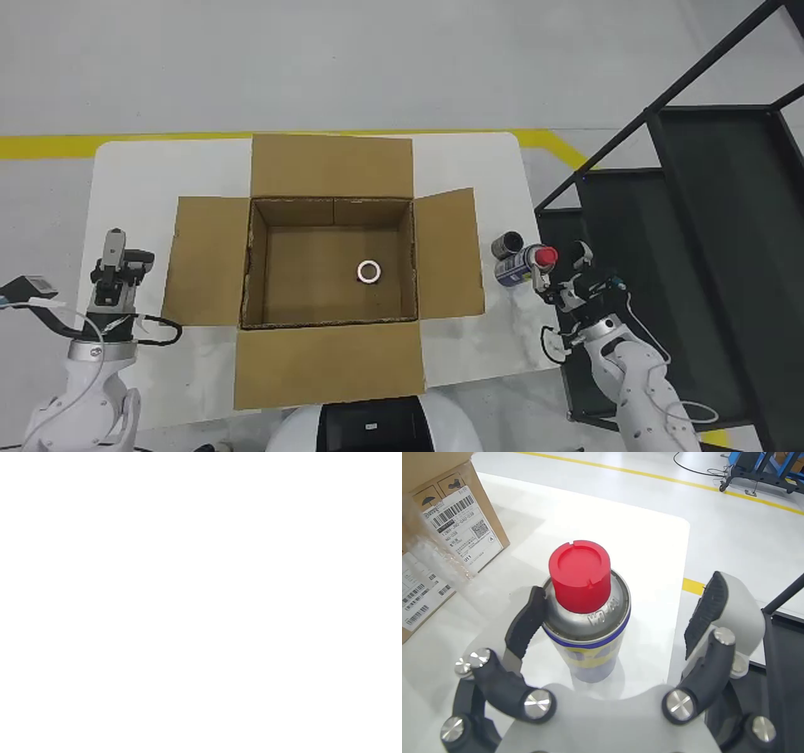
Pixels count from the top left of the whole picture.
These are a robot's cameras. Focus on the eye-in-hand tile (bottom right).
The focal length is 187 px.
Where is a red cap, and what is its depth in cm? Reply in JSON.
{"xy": [579, 575], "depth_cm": 9.5}
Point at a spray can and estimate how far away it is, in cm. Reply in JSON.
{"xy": [591, 627], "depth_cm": 11.1}
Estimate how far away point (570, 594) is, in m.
0.096
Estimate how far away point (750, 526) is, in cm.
160.9
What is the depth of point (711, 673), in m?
0.066
